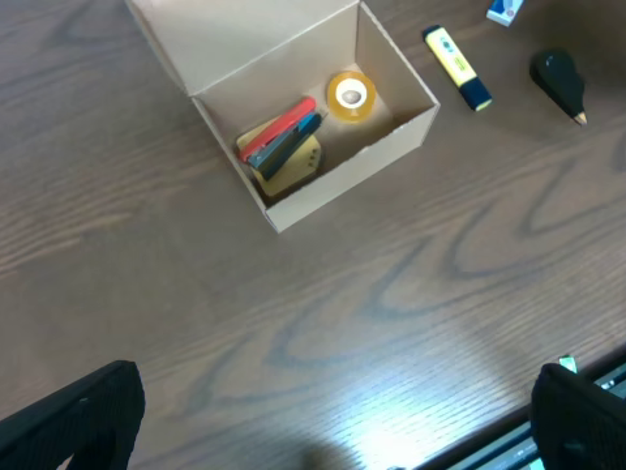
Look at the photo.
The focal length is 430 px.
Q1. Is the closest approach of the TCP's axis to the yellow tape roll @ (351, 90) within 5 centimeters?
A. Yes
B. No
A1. A. Yes

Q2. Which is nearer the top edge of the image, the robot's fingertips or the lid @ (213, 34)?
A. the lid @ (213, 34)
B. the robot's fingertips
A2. A. the lid @ (213, 34)

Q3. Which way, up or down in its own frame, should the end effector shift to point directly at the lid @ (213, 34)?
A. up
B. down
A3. A. up

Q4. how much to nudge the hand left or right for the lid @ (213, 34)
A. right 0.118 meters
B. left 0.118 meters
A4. B. left 0.118 meters

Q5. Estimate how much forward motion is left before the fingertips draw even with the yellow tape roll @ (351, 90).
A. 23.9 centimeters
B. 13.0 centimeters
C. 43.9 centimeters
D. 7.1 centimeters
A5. C. 43.9 centimeters

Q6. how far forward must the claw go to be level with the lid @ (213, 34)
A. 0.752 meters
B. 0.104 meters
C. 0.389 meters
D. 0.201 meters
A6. C. 0.389 meters

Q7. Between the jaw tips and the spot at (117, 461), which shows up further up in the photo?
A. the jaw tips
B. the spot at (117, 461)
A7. A. the jaw tips

